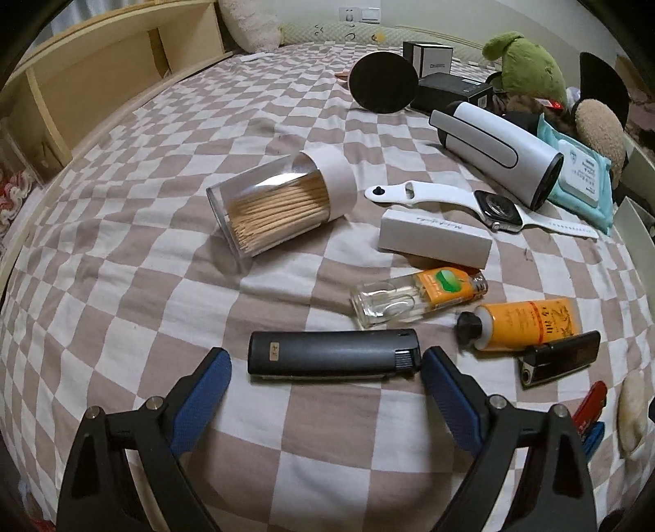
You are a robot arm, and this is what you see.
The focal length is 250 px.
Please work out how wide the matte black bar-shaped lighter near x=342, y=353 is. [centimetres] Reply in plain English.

In reality, the matte black bar-shaped lighter near x=342, y=353 is 2.1 centimeters wide.

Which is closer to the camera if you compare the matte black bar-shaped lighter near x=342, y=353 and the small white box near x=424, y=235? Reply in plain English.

Of the two, the matte black bar-shaped lighter near x=342, y=353 and the small white box near x=424, y=235, the one nearest the camera is the matte black bar-shaped lighter.

